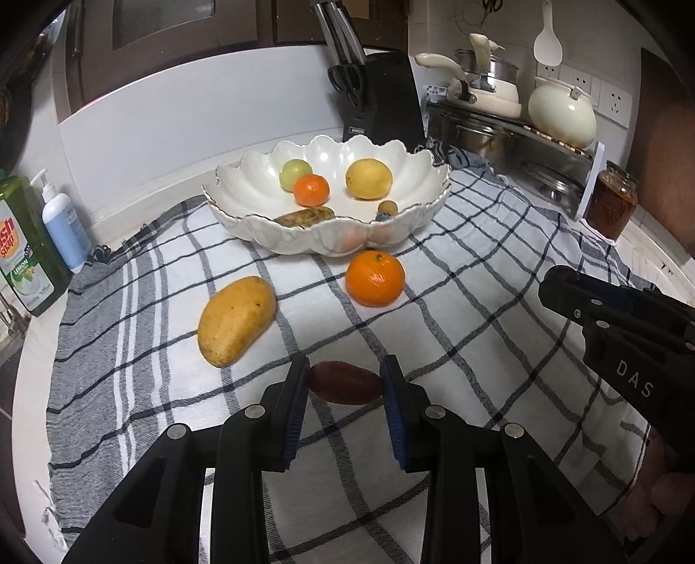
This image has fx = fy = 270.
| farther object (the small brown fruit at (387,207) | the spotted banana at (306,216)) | The small brown fruit. |
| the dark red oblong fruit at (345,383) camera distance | 11 centimeters. |
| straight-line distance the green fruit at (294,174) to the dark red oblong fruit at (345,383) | 31 centimeters. |
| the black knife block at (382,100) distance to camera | 36 centimeters. |
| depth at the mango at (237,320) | 17 centimeters. |
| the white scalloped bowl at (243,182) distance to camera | 33 centimeters. |
